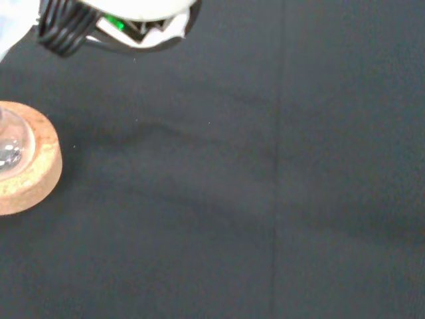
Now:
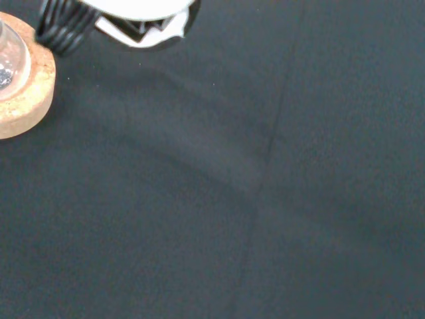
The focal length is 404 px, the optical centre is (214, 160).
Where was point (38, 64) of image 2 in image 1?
[41, 137]
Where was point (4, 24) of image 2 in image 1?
[4, 110]
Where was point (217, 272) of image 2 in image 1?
[245, 300]
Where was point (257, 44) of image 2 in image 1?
[244, 79]
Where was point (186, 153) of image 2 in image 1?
[193, 190]
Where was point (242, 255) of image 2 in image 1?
[268, 278]
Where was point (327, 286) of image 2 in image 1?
[365, 294]
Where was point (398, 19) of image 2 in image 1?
[379, 25]
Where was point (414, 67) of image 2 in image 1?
[407, 64]
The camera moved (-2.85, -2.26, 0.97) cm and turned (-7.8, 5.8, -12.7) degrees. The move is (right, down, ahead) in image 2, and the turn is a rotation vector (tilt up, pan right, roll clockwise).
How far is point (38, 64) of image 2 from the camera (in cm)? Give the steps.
In image 1: (41, 137)
Lens distortion: small
Corrected for the turn = (41, 137) rotated by (7.8, -5.8, 12.7) degrees = (2, 33)
Shift in x = 2 - 38 = -36 px
Pixels from centre = 2 - 214 = -212 px
Depth = (focal length × move right - pixels from centre × move ahead) / shift = (404 × (-2.85) - (-212) × 0.97) / (-36) = (-1151.4 - (-205.64)) / (-36) = -945.76 / (-36) = 26.3 cm
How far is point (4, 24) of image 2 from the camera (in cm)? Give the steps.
In image 1: (4, 110)
Lens distortion: small
Corrected for the turn = (4, 110) rotated by (7.8, -5.8, 12.7) degrees = (-35, -6)
Shift in x = -35 - 4 = -39 px
Pixels from centre = -35 - 214 = -249 px
Depth = (focal length × move right - pixels from centre × move ahead) / shift = (404 × (-2.85) - (-249) × 0.97) / (-39) = (-1151.4 - (-241.53)) / (-39) = -909.87 / (-39) = 23.3 cm
